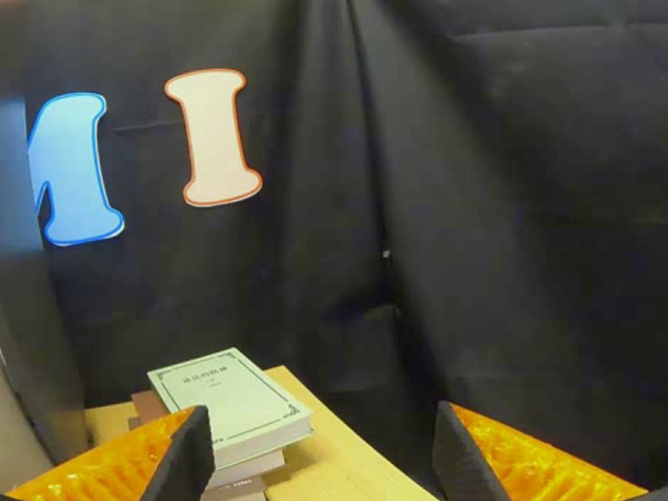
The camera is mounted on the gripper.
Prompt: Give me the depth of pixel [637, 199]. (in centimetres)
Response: Close to 67.2 centimetres.

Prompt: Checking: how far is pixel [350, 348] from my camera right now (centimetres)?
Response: The depth is 106.2 centimetres.

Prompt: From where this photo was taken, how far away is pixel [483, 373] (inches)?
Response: It's roughly 35.7 inches from the lens.

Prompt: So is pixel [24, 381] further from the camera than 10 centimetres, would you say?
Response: yes

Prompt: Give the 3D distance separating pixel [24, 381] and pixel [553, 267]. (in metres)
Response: 0.840 metres

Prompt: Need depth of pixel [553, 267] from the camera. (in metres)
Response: 0.795 metres, roughly.

